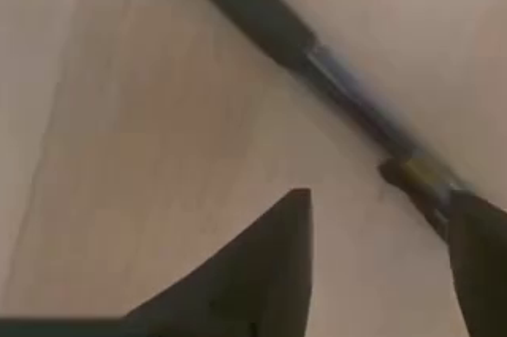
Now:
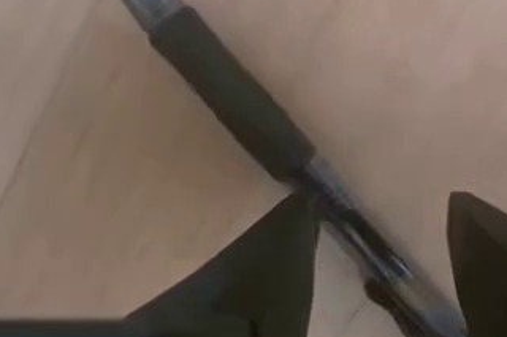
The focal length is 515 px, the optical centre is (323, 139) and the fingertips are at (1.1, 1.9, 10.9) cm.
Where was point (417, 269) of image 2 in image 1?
[426, 146]
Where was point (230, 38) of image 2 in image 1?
out of view
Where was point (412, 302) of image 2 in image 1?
[424, 178]
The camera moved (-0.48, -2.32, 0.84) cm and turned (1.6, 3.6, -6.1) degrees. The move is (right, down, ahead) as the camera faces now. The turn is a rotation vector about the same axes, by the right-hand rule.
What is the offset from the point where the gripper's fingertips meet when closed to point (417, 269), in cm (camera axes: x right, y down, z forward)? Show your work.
Same point in image 1: (426, 146)
Lens distortion: small
Without the rotation = (426, 146) rotated by (-1.6, -3.6, 6.1) degrees = (391, 169)
Shift in y = 169 - 269 = -100 px
Pixels from centre = 169 - 139 = 30 px
Depth = (focal length * move down - pixels from centre * move ahead) / shift = (515 * (-2.32) - 30 * 0.84) / (-100) = (-1194.8 - 25.2) / (-100) = -1220 / (-100) = 12.2 cm
Right of the camera = (x - centre x) * depth / focal length = (417 - 323) * 12.2 / 515 = 2.2 cm
Down from the camera = (y - centre y) * depth / focal length = (269 - 139) * 12.2 / 515 = 3.1 cm
From the fingertips = (right, down, depth) - fingertips = (2.2, 3.1, 12.2) - (1.1, 1.9, 10.9) = (1.1, 1.2, 1.3) cm
Would closing now pinch that exact spot? maybe
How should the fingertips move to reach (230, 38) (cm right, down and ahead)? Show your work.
Same point in image 1: out of view, so can't triangulate
Depth ≈ 10.4 cm
Right of the camera = (x - centre x) * depth / focal length = (230 - 323) * 10.4 / 515 = -1.9 cm
Down from the camera = (y - centre y) * depth / focal length = (38 - 139) * 10.4 / 515 = -2.0 cm
From the fingertips = (right, down, depth) - fingertips = (-1.9, -2.0, 10.4) - (1.1, 1.9, 10.9) = (-3.0, -3.9, -0.5) cm
Would closing now pinch that exact spot? no
